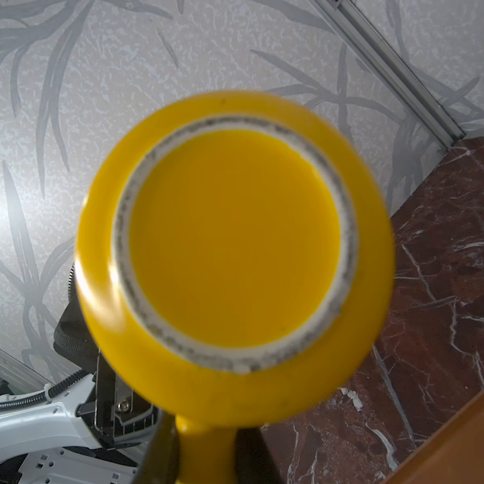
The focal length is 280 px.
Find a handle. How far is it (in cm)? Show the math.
Pixel: (206, 443)
Edges: (180, 452), (234, 453)
Apparent size = √((234 − 180)² + (453 − 452)²) = 54 px
Physical size ≈ 1.3 cm
Depth = focal length × physical size / apparent size = 280 × 1.3 / 54 = 6.7 cm
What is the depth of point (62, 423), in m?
0.300
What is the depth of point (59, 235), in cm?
62.9
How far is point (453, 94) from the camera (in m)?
0.521
